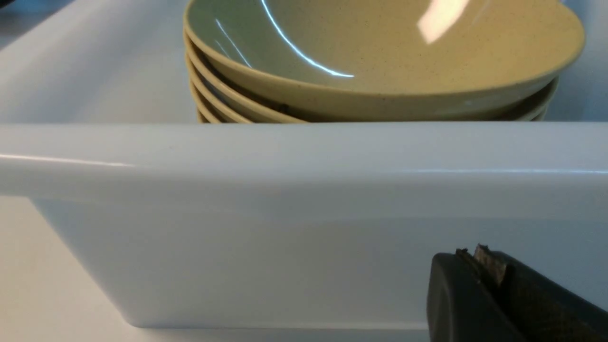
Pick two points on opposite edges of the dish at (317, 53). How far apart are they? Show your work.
Actual size ≈ 17.0 cm
Edge pixels: (209, 60), (574, 60)
Size in pixels = 574 - 209 = 365 px
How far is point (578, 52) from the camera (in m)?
0.206
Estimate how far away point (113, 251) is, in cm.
19.6
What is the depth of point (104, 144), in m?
0.142
